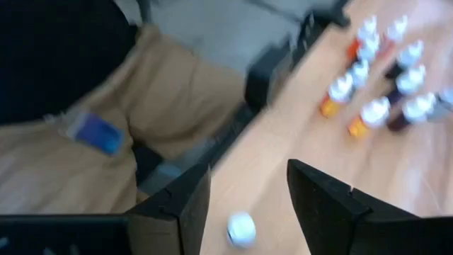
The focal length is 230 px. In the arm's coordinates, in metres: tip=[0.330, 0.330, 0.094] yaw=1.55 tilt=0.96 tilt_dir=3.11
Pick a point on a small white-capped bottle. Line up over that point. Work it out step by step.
Small white-capped bottle: at (375, 112)
Going straight down, the gripper lands at: (238, 217)
Gap right in the image ≈ 0.127 m
Gap up in the image ≈ 0.086 m
Image right, in the arm's axes = (cos(yaw), sin(yaw)) = (cos(1.55), sin(1.55)) = (0.021, 1.000)
Image up, in the arm's axes = (-sin(yaw), cos(yaw)) = (-1.000, 0.021)
Move = gap right * image right + gap up * image up = 0.127 * (0.021, 1.000) + 0.086 * (-1.000, 0.021) = (-0.083, 0.129) m
New position = tip + move = (0.330, 0.330) + (-0.083, 0.129) = (0.247, 0.459) m
Length of the move = sqrt((-0.083)^2 + 0.129^2) = 0.153 m
Lined up before the move (within 0.02 m)? 0.153 >= 0.02, so no
